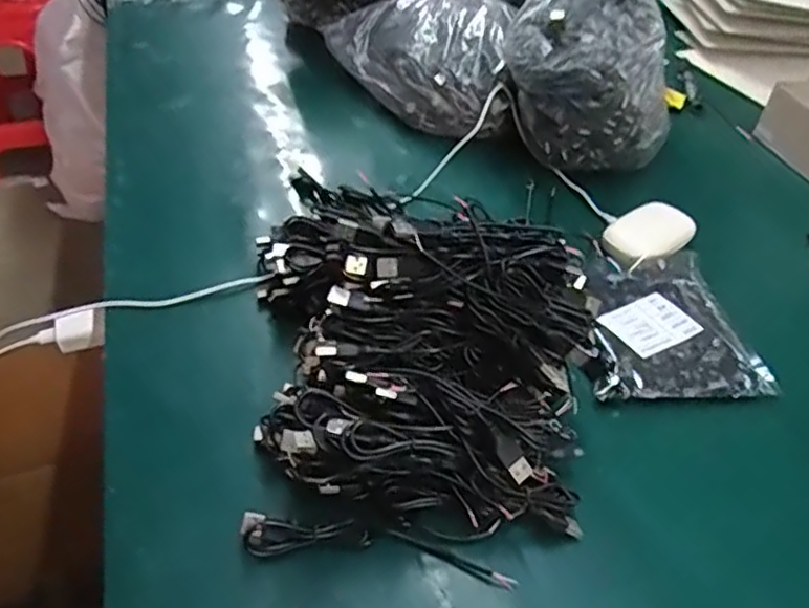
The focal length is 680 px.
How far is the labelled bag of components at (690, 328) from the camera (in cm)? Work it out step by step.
Endpoints: (593, 383), (778, 385)
Real size ≈ 15.0 cm
Size in the image = √((778 - 593)² + (385 - 383)²) = 185 px
Depth = focal length × real size / size in the image = 680 × 15.0 / 185 = 55.1 cm
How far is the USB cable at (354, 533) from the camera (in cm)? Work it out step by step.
Endpoints: (242, 545), (513, 578)
Real size ≈ 16.1 cm
Size in the image = √((513 - 242)² + (578 - 545)²) = 273 px
Depth = focal length × real size / size in the image = 680 × 16.1 / 273 = 40.1 cm
